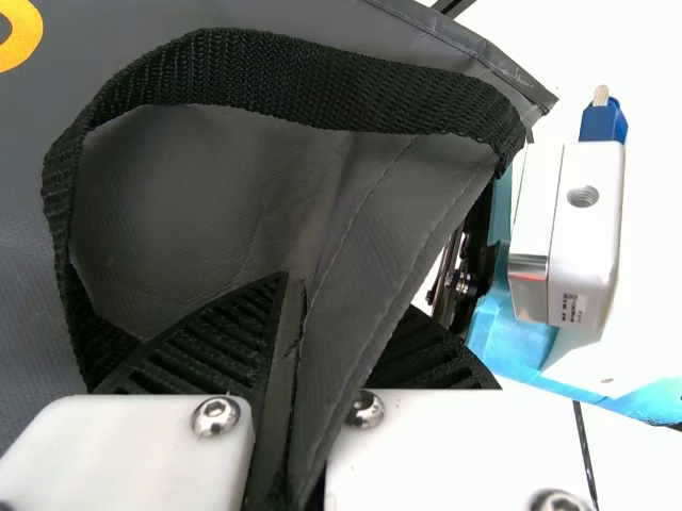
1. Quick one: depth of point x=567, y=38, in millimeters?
515 millimeters.
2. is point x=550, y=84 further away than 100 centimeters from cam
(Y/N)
N.
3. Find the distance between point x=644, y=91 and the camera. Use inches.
27.3 inches.
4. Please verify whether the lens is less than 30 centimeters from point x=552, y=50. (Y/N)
N.
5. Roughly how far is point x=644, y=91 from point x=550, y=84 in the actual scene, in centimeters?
23.1 centimeters.
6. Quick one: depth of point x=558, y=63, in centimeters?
57.5 centimeters.
